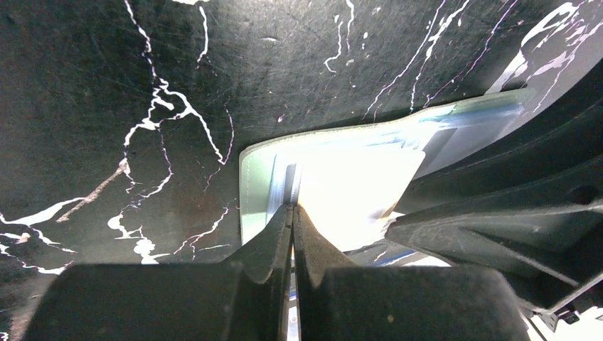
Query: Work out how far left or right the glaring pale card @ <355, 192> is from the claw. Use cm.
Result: right 3.3
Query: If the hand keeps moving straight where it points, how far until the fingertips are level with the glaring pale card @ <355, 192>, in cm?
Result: 1.1
